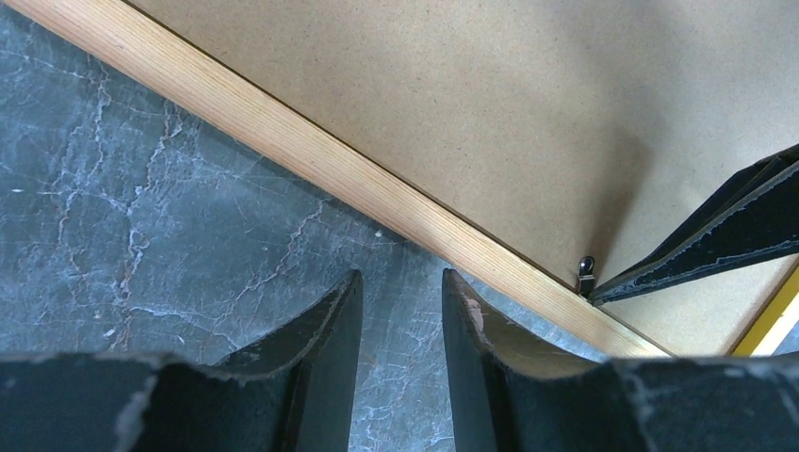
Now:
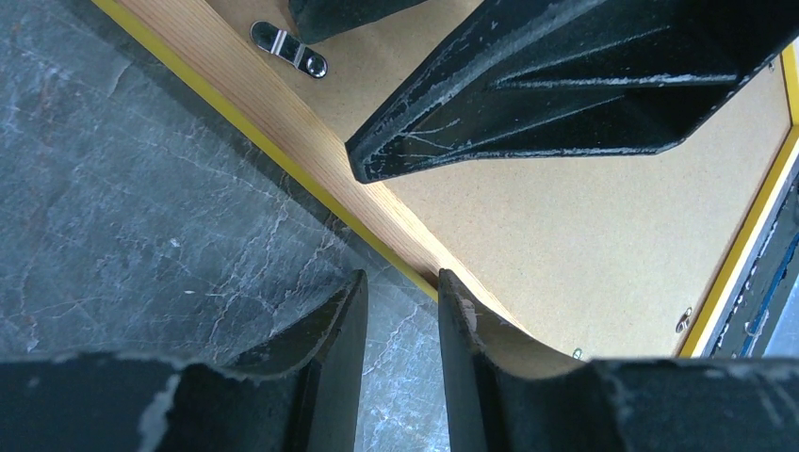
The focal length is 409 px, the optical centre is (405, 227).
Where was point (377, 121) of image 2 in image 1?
moved
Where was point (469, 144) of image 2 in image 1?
moved
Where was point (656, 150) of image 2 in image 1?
moved
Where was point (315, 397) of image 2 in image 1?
on the gripper
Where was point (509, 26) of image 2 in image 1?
moved
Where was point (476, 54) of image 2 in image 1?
moved
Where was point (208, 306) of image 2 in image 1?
[45, 205]
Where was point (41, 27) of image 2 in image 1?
out of view
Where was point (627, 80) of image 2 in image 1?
moved
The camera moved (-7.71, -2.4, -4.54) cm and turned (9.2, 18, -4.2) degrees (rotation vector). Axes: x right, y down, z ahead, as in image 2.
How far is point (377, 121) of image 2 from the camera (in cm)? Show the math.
Match in image 1: it moved, so can't triangulate
Depth by eye: about 8.4 cm
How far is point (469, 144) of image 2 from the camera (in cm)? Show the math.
Match in image 1: it moved, so can't triangulate
Depth by eye: about 9.7 cm
